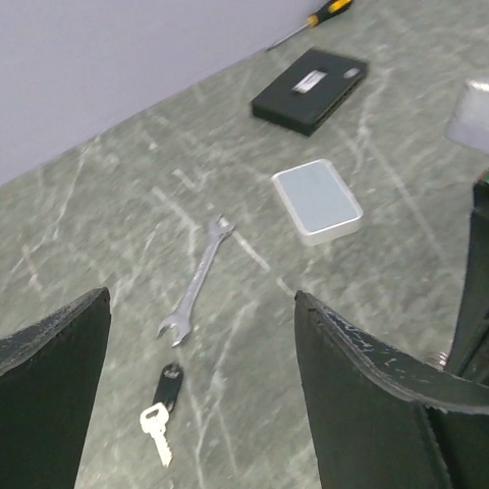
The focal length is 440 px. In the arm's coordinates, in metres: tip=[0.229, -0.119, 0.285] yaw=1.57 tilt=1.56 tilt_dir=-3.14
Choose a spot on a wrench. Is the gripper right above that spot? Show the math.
Wrench: pixel (176, 321)
Where the gripper would land: (265, 473)
Gap right in the picture: about -0.084 m
Gap up in the picture: about 0.144 m
Picture right, in the arm's axes = (cos(yaw), sin(yaw)) = (cos(1.57), sin(1.57)) = (0.001, 1.000)
Picture up, in the arm's axes = (-sin(yaw), cos(yaw)) = (-1.000, 0.001)
Move = gap right * picture right + gap up * picture up = -0.084 * (0.001, 1.000) + 0.144 * (-1.000, 0.001) = (-0.144, -0.084) m
Goal = tip + move = (0.229, -0.119) + (-0.144, -0.084) = (0.085, -0.203) m
Distance to move = sqrt((-0.144)^2 + (-0.084)^2) = 0.167 m
Lined up (within 0.02 m)? 0.167 >= 0.02, so no
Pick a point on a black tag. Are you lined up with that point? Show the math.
Black tag: pixel (173, 374)
Where the gripper would land: (265, 473)
Gap right in the picture: about -0.083 m
Gap up in the picture: about 0.087 m
Picture right, in the arm's axes = (cos(yaw), sin(yaw)) = (cos(1.57), sin(1.57)) = (0.001, 1.000)
Picture up, in the arm's axes = (-sin(yaw), cos(yaw)) = (-1.000, 0.001)
Move = gap right * picture right + gap up * picture up = -0.083 * (0.001, 1.000) + 0.087 * (-1.000, 0.001) = (-0.087, -0.083) m
Goal = tip + move = (0.229, -0.119) + (-0.087, -0.083) = (0.142, -0.202) m
Distance to move = sqrt((-0.087)^2 + (-0.083)^2) = 0.120 m
Lined up (within 0.02 m)? 0.120 >= 0.02, so no
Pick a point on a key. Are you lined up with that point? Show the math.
Key: pixel (155, 415)
Where the gripper would land: (265, 473)
Gap right in the picture: about -0.099 m
Gap up in the picture: about 0.051 m
Picture right, in the arm's axes = (cos(yaw), sin(yaw)) = (cos(1.57), sin(1.57)) = (0.001, 1.000)
Picture up, in the arm's axes = (-sin(yaw), cos(yaw)) = (-1.000, 0.001)
Move = gap right * picture right + gap up * picture up = -0.099 * (0.001, 1.000) + 0.051 * (-1.000, 0.001) = (-0.051, -0.099) m
Goal = tip + move = (0.229, -0.119) + (-0.051, -0.099) = (0.178, -0.218) m
Distance to move = sqrt((-0.051)^2 + (-0.099)^2) = 0.111 m
Lined up (within 0.02 m)? 0.111 >= 0.02, so no
